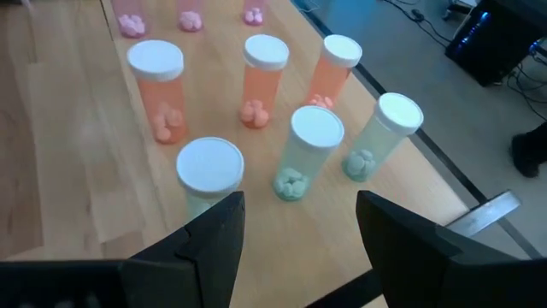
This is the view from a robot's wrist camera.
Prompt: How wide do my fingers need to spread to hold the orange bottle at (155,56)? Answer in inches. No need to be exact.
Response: Best guess: 1 inch.

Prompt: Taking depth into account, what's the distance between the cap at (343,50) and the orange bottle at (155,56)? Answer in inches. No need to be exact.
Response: It's about 4 inches.

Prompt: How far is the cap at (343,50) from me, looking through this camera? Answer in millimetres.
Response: 179 millimetres from the camera.

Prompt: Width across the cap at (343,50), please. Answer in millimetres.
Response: I'd estimate 26 millimetres.

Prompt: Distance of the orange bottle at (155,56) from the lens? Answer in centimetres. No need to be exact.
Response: Approximately 14 centimetres.

